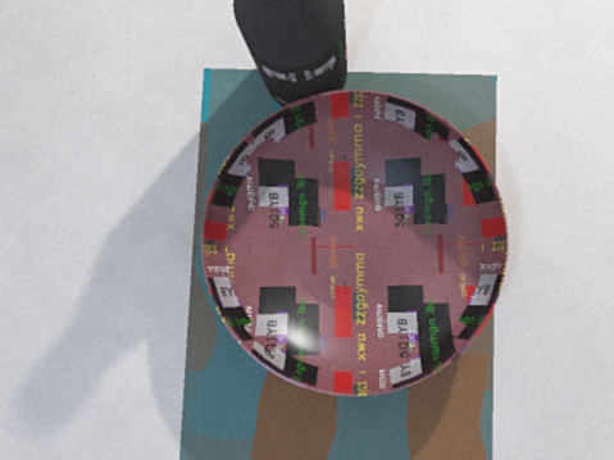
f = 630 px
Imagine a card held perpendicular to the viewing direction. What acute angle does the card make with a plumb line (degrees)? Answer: 83°
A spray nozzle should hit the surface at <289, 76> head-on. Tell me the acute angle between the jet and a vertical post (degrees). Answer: 90°
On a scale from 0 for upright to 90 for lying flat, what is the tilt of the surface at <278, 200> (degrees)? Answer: 68°
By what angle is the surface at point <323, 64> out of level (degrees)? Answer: 90°
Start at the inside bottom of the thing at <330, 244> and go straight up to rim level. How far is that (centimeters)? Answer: 4.9 cm
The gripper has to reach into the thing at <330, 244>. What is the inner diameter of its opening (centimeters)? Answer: 19.3 cm
